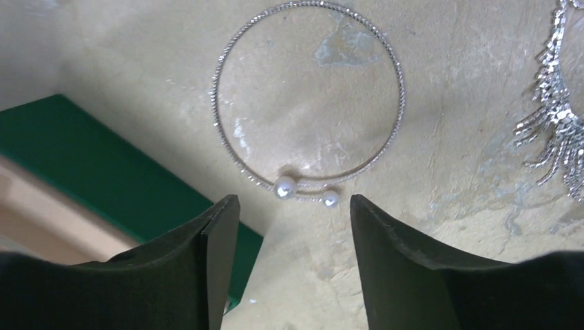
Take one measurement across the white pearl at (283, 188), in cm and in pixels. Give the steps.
Real size ≈ 1.4 cm
Edge pixels: (279, 198), (289, 177)
Size in the image = sqrt((289 - 279)^2 + (198 - 177)^2) = 23 px
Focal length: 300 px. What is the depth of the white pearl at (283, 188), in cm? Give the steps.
Distance from the camera = focal length * real size / size in the image = 300 * 1.4 / 23 = 18.3 cm
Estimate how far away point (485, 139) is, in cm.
16.4
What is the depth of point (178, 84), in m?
0.178
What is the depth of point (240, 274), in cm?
19.4
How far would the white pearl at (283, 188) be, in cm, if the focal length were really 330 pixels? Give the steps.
Distance from the camera = focal length * real size / size in the image = 330 * 1.4 / 23 = 20.1 cm
